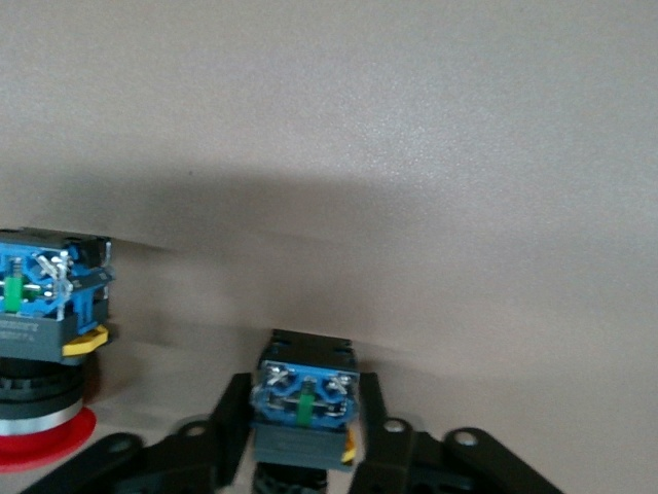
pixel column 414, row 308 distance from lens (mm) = 157
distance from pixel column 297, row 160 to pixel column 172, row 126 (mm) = 47
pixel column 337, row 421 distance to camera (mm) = 134
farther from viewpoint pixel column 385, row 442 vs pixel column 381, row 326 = pixel column 381, row 326
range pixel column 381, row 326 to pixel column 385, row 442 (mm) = 55
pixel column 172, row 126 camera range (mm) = 142
